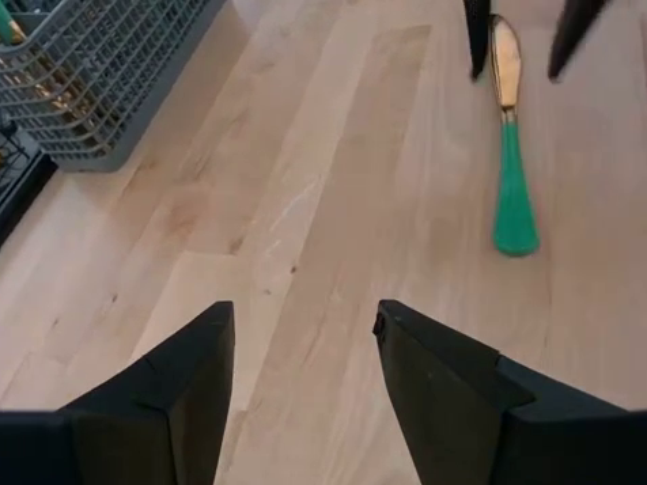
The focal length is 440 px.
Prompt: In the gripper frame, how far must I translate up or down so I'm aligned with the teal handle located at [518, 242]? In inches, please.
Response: 0.9 inches down

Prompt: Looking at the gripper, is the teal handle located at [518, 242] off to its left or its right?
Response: right

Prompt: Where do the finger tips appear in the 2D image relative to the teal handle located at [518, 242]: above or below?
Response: below

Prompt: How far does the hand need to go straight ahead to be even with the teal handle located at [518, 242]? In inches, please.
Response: 5.2 inches

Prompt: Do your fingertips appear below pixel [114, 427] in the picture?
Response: no

